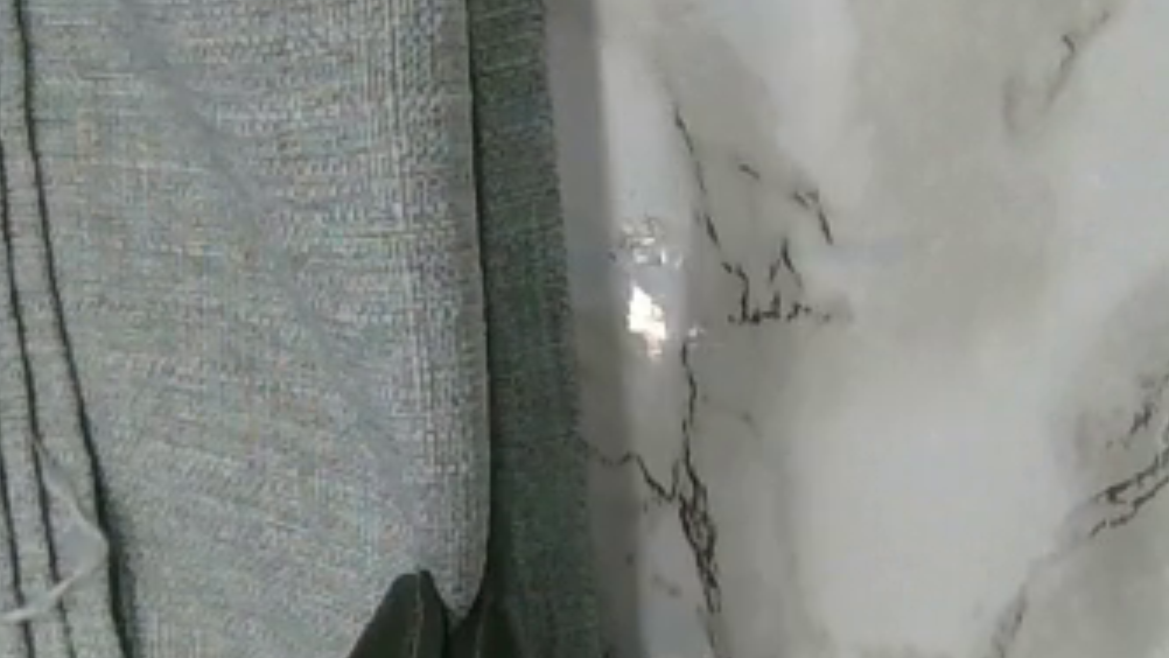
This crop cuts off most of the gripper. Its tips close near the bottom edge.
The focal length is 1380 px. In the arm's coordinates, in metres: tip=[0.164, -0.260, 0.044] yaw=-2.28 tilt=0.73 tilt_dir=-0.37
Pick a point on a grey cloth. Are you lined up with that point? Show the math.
Grey cloth: at (8, 169)
Where the gripper would land, going straight down: (520, 575)
Error right in the image ~ -0.070 m
Error up in the image ~ 0.049 m
Image right, in the arm's axes = (cos(yaw), sin(yaw)) = (cos(-2.28), sin(-2.28)) = (-0.651, -0.759)
Image up, in the arm's axes = (-sin(yaw), cos(yaw)) = (0.759, -0.651)
Move = error right * image right + error up * image up = -0.070 * (-0.651, -0.759) + 0.049 * (0.759, -0.651) = (0.083, 0.021) m
New position = tip + move = (0.164, -0.260) + (0.083, 0.021) = (0.247, -0.239) m
Length of the move = sqrt(0.083**2 + 0.021**2) = 0.086 m
Lined up (within 0.02 m)? 0.086 >= 0.02, so no
